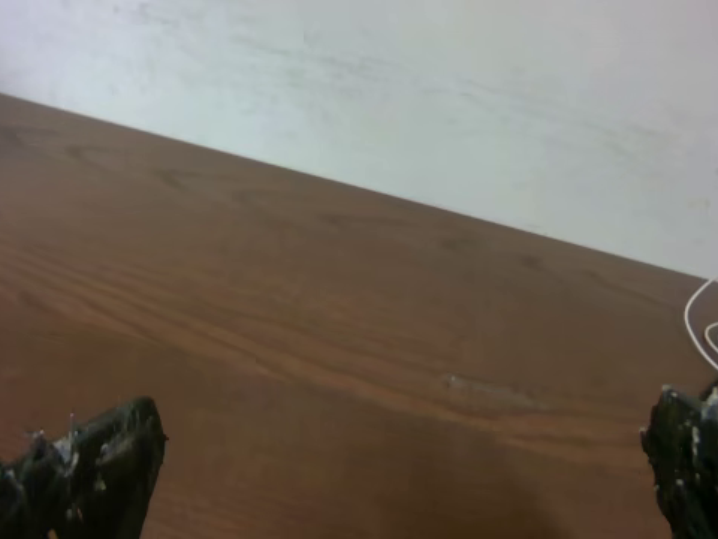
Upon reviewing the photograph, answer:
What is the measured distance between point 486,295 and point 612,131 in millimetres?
251

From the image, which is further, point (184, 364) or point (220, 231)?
point (220, 231)

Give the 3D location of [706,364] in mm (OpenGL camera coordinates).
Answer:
(321, -88, -422)

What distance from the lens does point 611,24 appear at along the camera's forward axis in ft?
1.561

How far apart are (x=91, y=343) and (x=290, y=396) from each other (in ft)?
0.450

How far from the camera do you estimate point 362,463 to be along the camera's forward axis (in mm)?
286

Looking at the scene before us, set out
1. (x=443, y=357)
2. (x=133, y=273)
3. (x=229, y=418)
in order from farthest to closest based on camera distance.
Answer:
(x=133, y=273), (x=443, y=357), (x=229, y=418)

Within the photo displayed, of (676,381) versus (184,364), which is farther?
(676,381)

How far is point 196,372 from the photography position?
1.073ft

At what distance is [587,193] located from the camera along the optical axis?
0.564 m

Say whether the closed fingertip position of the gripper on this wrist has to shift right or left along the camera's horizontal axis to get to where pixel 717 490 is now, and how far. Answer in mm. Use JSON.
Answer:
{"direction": "right", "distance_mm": 46}

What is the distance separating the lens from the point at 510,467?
0.297m

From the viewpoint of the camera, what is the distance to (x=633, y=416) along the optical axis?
1.152ft

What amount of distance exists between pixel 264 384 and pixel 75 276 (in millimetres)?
183

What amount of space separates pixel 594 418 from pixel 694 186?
1.151 feet

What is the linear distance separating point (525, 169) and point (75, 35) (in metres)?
0.582

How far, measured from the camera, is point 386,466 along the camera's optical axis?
0.286 m

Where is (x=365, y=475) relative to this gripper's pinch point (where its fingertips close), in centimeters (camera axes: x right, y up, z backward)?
(-0.3, -8.4, -18.5)

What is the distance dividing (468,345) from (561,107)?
308 mm

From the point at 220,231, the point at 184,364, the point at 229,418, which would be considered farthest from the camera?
the point at 220,231

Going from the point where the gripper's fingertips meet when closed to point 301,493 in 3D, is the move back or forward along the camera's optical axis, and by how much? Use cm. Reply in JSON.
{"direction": "forward", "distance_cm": 17.1}

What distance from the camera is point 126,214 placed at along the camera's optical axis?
48.0 centimetres

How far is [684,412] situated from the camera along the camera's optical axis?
0.255 ft

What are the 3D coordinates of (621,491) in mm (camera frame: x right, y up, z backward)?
(165, -140, -293)

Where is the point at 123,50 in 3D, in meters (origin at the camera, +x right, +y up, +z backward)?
(-0.291, 0.273, -0.620)

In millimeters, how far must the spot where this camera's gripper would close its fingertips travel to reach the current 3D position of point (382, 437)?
220

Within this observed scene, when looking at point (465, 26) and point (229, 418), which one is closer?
point (229, 418)
